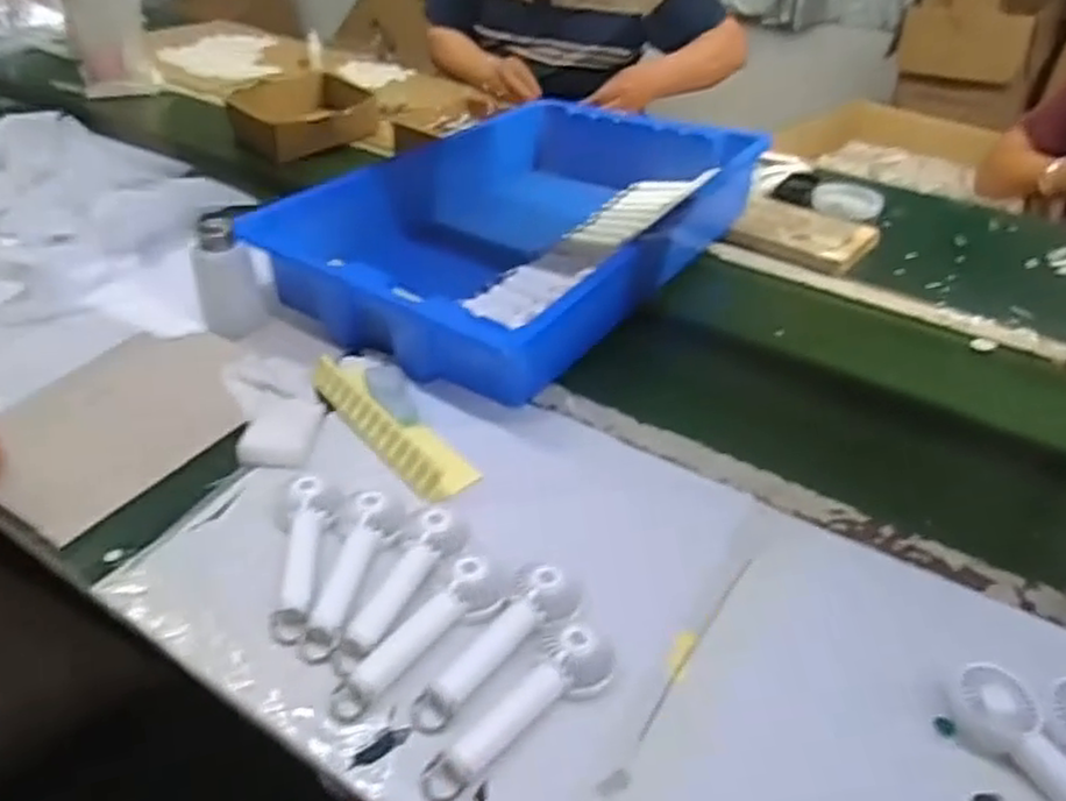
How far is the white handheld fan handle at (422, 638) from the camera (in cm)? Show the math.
Opposite edges: (491, 563), (340, 721)
True size ~ 16.1 cm
Apparent size = sqrt((491 - 340)**2 + (721 - 563)**2) = 219 px
Focal length ~ 830 px
Depth = focal length * true size / apparent size = 830 * 16.1 / 219 = 61.0 cm
